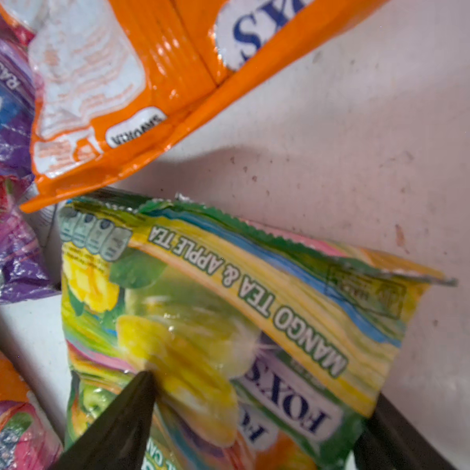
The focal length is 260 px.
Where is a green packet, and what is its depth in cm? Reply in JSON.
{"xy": [263, 319], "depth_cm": 7.2}
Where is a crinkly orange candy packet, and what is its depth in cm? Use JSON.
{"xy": [140, 69], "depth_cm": 7.3}
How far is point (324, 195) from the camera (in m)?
0.09
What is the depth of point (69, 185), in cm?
9.3
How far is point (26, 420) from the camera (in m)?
0.15
